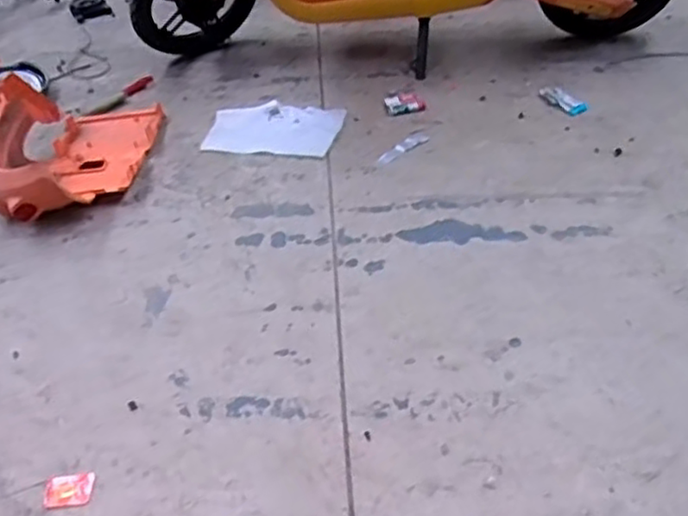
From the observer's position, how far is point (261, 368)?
1.163m

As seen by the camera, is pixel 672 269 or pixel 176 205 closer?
pixel 672 269

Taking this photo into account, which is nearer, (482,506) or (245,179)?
(482,506)

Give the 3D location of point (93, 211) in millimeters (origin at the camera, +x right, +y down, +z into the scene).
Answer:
(-567, -105, 1592)

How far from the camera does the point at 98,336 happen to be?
1267mm

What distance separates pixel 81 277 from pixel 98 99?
2.883ft

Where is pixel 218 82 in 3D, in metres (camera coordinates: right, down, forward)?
(-0.374, -0.526, 2.084)

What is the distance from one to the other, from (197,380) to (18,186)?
0.652 metres

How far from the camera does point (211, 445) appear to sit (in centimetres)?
105.7

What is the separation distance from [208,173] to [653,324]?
1.045 meters

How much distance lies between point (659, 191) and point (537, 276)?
419mm

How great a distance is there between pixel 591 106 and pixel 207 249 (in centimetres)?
107.3

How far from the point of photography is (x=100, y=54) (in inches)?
92.17

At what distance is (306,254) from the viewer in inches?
54.71

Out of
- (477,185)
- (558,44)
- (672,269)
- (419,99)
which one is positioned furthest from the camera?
(558,44)

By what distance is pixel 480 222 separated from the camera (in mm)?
1411

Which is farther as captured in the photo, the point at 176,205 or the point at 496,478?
the point at 176,205

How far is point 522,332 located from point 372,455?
0.344 metres

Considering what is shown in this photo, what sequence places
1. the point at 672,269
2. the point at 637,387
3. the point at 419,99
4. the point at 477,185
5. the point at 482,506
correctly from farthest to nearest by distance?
the point at 419,99 > the point at 477,185 > the point at 672,269 > the point at 637,387 > the point at 482,506

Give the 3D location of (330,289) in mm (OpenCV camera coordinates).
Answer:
(-26, 59, 1297)

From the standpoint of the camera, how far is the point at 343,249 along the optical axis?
1.391 m

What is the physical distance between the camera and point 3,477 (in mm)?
1059

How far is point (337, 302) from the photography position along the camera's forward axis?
1267 millimetres
